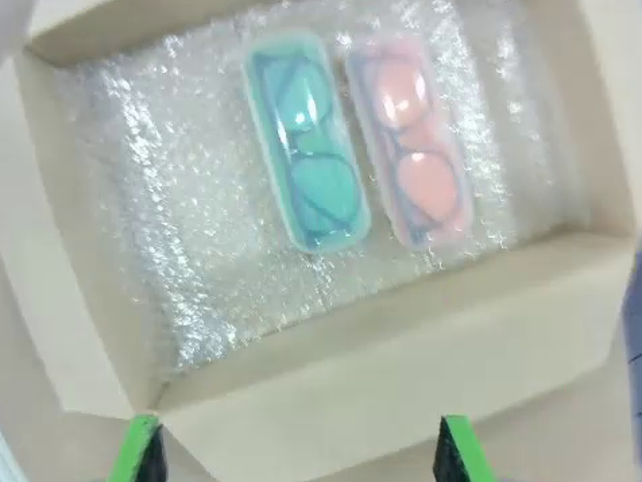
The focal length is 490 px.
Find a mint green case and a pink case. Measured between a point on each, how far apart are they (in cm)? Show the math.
Mint green case: at (294, 99), depth ≈ 31.3 cm
Pink case: at (390, 72), depth ≈ 32.2 cm
Difference across the image ≈ 7.2 cm
Depth difference = 32.2 − 31.3 = 0.9 cm
Total distance = √(difference across the image² + depth difference²) = √(7.2² + 0.9²) = 7.3 cm
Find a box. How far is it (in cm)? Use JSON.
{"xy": [321, 398], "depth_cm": 30.9}
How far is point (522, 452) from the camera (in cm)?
43.4
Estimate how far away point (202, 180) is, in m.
0.338
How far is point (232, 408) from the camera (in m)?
0.295
